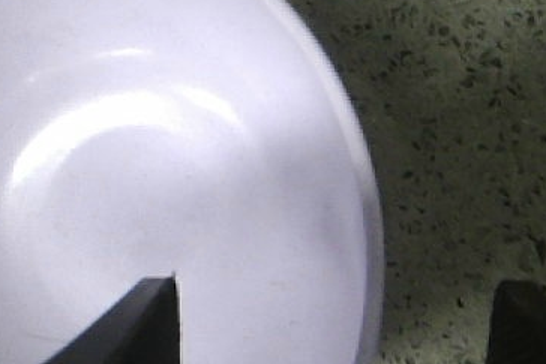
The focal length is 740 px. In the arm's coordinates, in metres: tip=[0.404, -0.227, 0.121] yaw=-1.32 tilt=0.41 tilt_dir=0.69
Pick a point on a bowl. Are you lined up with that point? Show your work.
Bowl: pixel (101, 108)
Spot straight below the gripper: (345, 322)
Gap right in the picture ≈ -0.067 m
Gap up in the picture ≈ 0.039 m
Picture right, in the arm's axes = (cos(yaw), sin(yaw)) = (cos(-1.32), sin(-1.32)) = (0.248, -0.969)
Picture up, in the arm's axes = (-sin(yaw), cos(yaw)) = (0.969, 0.248)
Move = gap right × picture right + gap up × picture up = -0.067 × (0.248, -0.969) + 0.039 × (0.969, 0.248) = (0.021, 0.075) m
Target = tip + move = (0.404, -0.227) + (0.021, 0.075) = (0.425, -0.152) m
Length of the move = √(0.021² + 0.075²) = 0.078 m
Lined up (within 0.02 m)? 0.078 ≥ 0.02, so no
